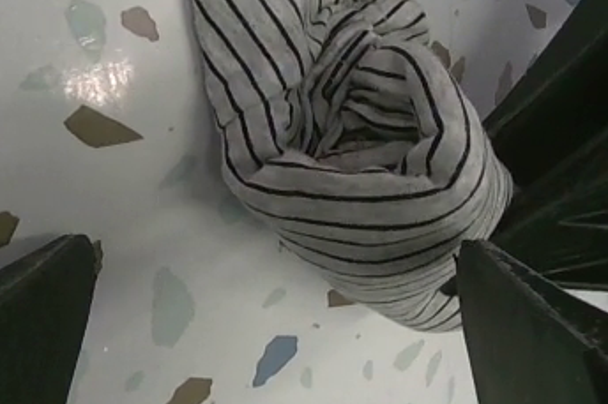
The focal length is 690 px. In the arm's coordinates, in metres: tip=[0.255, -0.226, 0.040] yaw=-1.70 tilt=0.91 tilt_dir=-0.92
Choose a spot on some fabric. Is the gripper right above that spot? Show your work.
Fabric: at (357, 150)
Where the gripper would land: (189, 213)
Offset right in the image: about 0.030 m
Offset up in the image: about 0.016 m
Image right, in the arm's axes = (cos(yaw), sin(yaw)) = (cos(-1.70), sin(-1.70)) = (-0.129, -0.992)
Image up, in the arm's axes = (-sin(yaw), cos(yaw)) = (0.992, -0.129)
Move = offset right * image right + offset up * image up = 0.030 * (-0.129, -0.992) + 0.016 * (0.992, -0.129) = (0.012, -0.032) m
Goal = tip + move = (0.255, -0.226) + (0.012, -0.032) = (0.267, -0.258) m
Distance to move = sqrt(0.012^2 + (-0.032)^2) = 0.034 m
Lined up (within 0.02 m)? 0.034 >= 0.02, so no
